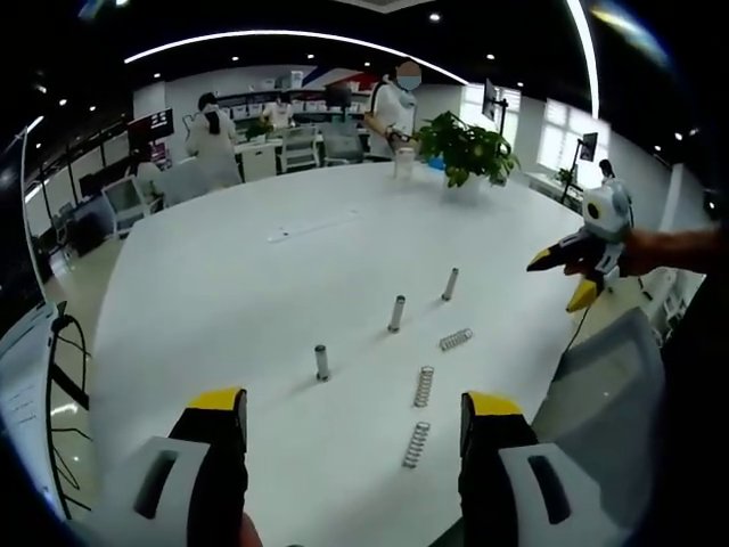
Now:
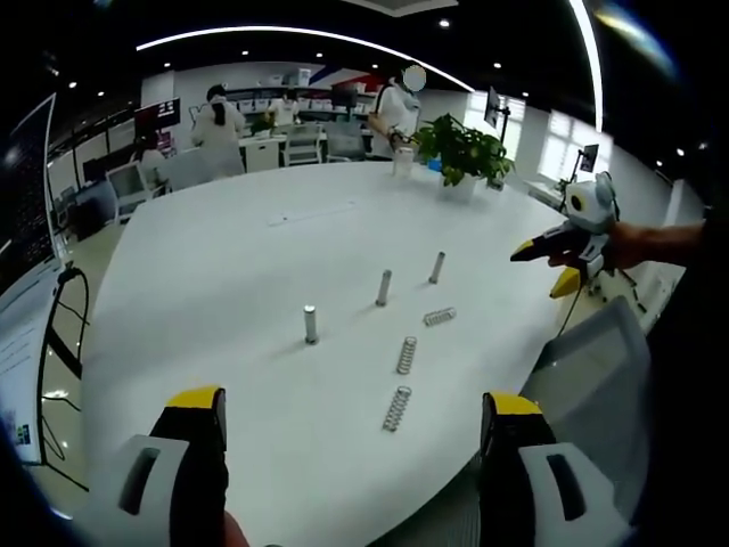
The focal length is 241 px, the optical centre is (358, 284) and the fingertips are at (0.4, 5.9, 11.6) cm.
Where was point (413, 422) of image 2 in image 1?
[432, 456]
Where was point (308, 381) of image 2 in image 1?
[323, 420]
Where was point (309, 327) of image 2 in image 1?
[320, 363]
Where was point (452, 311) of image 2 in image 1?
[469, 332]
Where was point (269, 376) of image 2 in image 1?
[282, 417]
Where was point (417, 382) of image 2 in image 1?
[435, 415]
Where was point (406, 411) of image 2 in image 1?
[424, 447]
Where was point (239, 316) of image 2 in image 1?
[245, 350]
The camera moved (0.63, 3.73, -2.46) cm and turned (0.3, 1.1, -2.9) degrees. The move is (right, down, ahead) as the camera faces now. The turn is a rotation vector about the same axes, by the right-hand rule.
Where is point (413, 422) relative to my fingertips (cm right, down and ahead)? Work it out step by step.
Match in image 1: (432, 456)
Lens distortion: too large to triangulate
Estimated depth ≈ 21.7 cm
Right of the camera ≈ 5.7 cm
Down from the camera ≈ 14.4 cm
Offset = (right, down, depth) - fingertips = (5.7, 14.4, 21.7) - (0.4, 5.9, 11.6) = (5.3, 8.5, 10.1) cm
Between the fingers? no
